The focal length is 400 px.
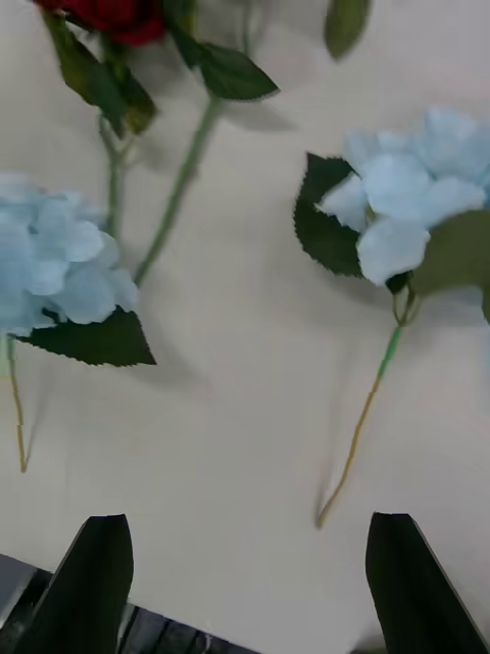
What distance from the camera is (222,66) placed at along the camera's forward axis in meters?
0.246

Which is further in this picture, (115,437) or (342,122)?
(115,437)

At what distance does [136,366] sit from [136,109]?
0.650 feet

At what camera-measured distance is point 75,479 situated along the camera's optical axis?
0.387m

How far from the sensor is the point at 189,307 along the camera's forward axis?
12.73 inches

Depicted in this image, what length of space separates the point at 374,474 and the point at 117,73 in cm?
35.0

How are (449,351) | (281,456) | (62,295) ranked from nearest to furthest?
(62,295) < (449,351) < (281,456)

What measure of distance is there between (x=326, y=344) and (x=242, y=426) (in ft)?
0.326

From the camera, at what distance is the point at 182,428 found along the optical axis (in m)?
0.350

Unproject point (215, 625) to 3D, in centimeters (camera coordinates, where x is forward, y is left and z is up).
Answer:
(39.5, 2.4, -29.6)

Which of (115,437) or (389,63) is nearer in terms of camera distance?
(389,63)

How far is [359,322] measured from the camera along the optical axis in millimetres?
299

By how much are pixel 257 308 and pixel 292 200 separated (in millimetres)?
83

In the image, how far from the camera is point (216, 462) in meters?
0.351

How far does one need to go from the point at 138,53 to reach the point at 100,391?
270mm

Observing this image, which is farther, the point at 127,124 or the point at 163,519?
the point at 163,519

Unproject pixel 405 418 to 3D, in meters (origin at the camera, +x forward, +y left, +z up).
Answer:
(0.309, -0.128, -0.070)

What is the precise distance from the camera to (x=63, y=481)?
390 millimetres

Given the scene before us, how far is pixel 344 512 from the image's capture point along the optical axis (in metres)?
0.338

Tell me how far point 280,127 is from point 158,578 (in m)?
0.421

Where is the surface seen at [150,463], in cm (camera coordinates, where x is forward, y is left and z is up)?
(36.5, 8.1, -12.3)

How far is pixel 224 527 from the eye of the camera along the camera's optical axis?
14.39 inches

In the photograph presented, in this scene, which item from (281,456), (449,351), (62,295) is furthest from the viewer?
(281,456)
